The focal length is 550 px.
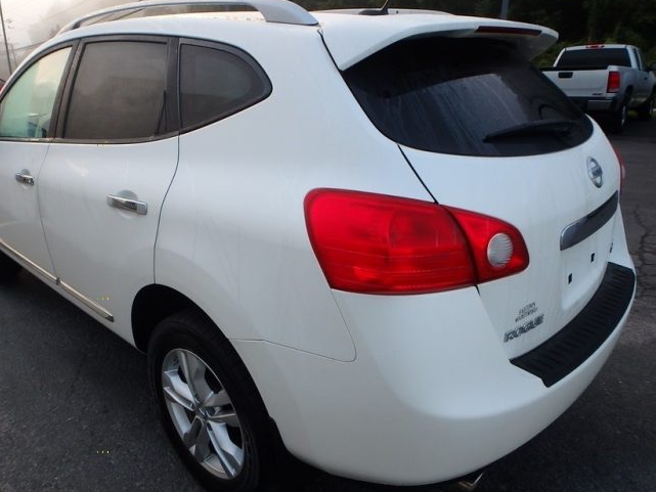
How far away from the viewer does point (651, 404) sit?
8.75ft

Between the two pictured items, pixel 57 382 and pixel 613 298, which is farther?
pixel 57 382

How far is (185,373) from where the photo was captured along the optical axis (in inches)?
79.7

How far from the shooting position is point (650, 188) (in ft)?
23.0

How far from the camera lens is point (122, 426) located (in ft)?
8.10

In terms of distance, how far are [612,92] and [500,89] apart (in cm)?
1107

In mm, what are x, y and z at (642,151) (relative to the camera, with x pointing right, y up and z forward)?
(5501, 1652, 9993)

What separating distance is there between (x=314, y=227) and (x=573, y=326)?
1021 millimetres

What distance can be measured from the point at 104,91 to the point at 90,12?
702 millimetres

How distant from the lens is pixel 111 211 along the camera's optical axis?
2.16 m

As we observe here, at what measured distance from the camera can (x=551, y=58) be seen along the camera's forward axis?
28.7m

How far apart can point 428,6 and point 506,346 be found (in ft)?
114

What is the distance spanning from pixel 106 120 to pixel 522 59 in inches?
68.8

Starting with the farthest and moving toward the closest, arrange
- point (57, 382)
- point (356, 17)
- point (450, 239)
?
point (57, 382) → point (356, 17) → point (450, 239)

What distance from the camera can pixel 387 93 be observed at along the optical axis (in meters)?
1.62

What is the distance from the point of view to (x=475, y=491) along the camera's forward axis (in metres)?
2.13

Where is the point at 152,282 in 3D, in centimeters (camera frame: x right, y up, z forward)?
(-64, -13, 199)

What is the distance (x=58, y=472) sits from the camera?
2.17m

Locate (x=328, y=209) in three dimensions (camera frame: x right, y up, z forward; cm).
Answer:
(0, 10, 148)

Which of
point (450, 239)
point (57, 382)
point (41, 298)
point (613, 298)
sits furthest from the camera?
point (41, 298)

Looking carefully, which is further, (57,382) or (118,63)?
(57,382)

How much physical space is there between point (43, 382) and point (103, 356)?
1.15ft

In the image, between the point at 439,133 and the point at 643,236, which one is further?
the point at 643,236
